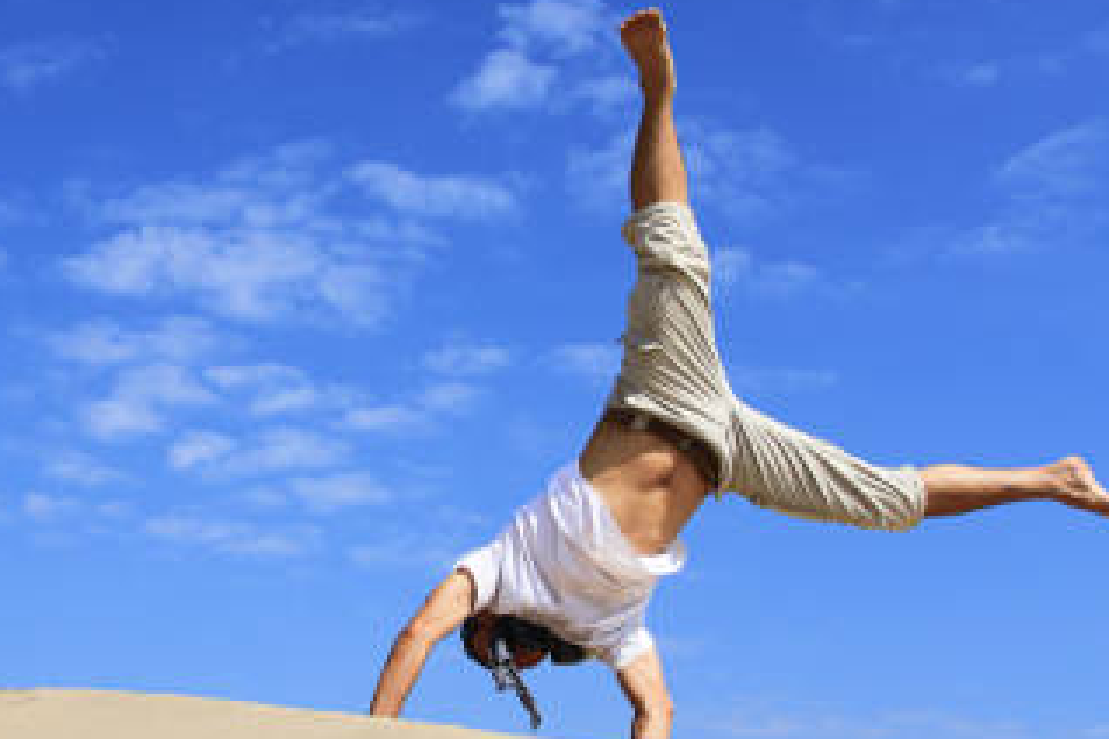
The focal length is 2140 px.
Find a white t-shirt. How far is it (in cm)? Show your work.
Location: (573, 569)
Opposite edges: (503, 531), (643, 611)
Size in pixels = √((643 - 503)² + (611 - 531)²) = 161 px
Actual size ≈ 34.5 cm
Depth = focal length × actual size / size in pixels = 2140 × 34.5 / 161 = 458.6 cm
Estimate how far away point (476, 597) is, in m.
4.56
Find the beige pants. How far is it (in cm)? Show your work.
Location: (723, 416)
Opposite edges: (625, 224), (863, 528)
Size in pixels = √((863 - 625)² + (528 - 224)²) = 386 px
Actual size ≈ 80.8 cm
Depth = focal length × actual size / size in pixels = 2140 × 80.8 / 386 = 448.0 cm
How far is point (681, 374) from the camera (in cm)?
446.7
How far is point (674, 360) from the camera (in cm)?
445.4
